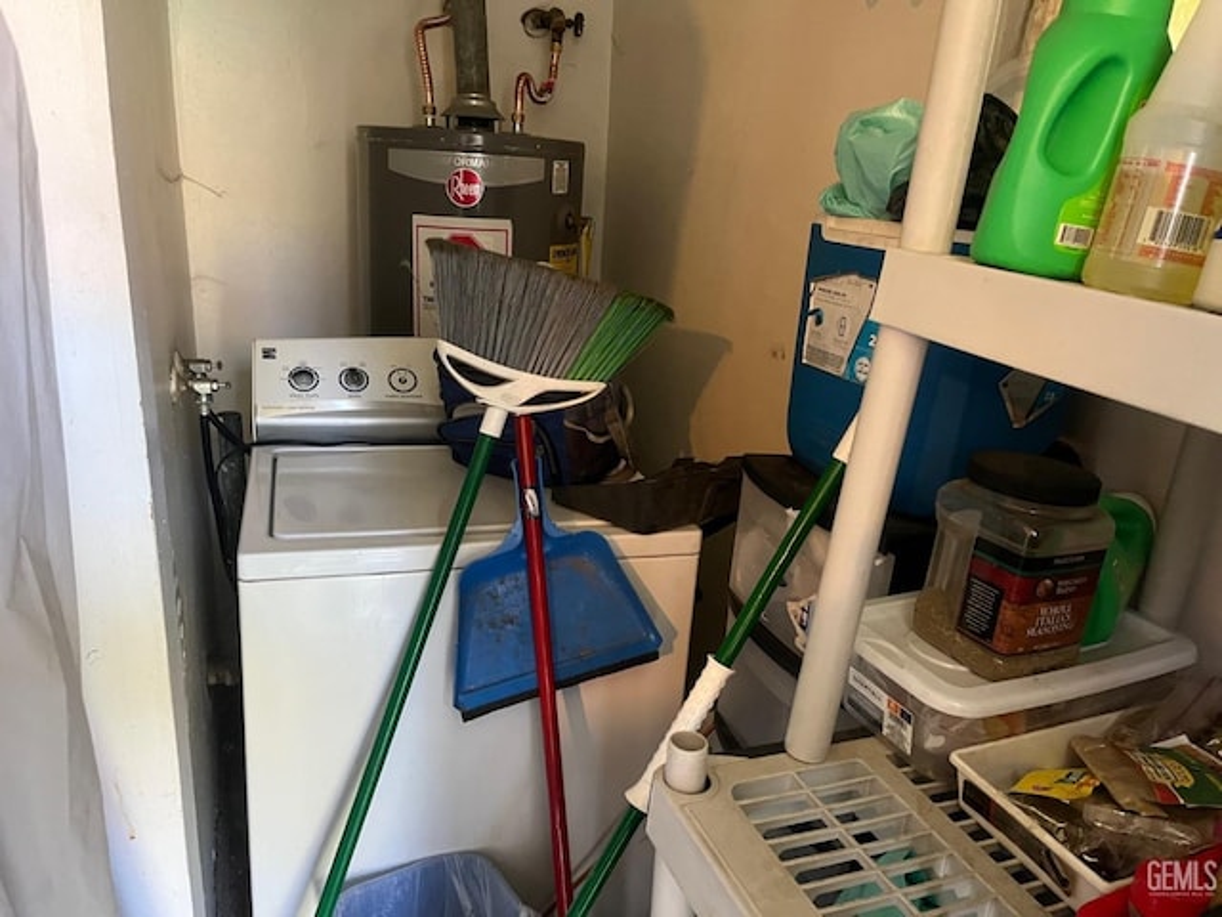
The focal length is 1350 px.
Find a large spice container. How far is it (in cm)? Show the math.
Position in the image: (1014, 564)
Opposite edges: (982, 677), (1045, 457)
Size in pixels = sqrt((1045 - 982)^2 + (677 - 457)^2) = 229 px
Real size: about 23.2 cm
Depth = focal length * real size / size in pixels = 1350 * 23.2 / 229 = 136.8 cm
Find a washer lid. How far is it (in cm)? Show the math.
Position in the image: (388, 514)
Opposite edges: (243, 511), (697, 530)
Size in pixels = sqrt((697 - 243)^2 + (530 - 511)^2) = 454 px
Real size: about 65.8 cm
Depth = focal length * real size / size in pixels = 1350 * 65.8 / 454 = 195.7 cm
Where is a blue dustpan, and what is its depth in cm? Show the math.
Position in the image: (575, 619)
Opposite edges: (457, 660), (631, 583)
Size in pixels = sqrt((631 - 457)^2 + (660 - 583)^2) = 190 px
Real size: about 26.7 cm
Depth = focal length * real size / size in pixels = 1350 * 26.7 / 190 = 189.7 cm
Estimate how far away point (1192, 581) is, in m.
1.51
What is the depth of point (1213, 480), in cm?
146.5
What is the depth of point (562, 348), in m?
1.82
